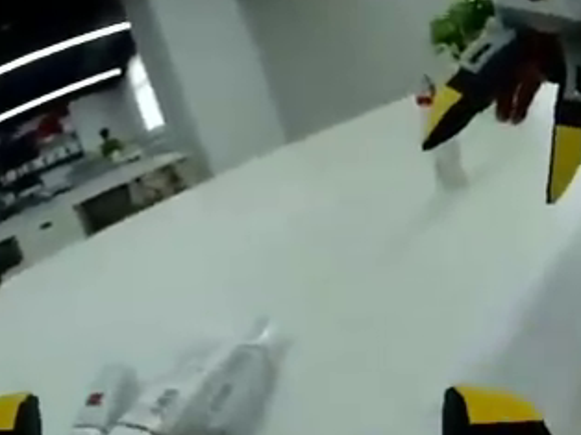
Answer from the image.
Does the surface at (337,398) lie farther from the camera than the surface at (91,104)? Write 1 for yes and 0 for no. 0
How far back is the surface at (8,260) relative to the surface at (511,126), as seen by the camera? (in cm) 177.7
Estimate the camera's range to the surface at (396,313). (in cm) 31.3
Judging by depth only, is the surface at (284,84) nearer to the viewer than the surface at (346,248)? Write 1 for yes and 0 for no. 0
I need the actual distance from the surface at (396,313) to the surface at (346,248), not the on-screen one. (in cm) 15.0
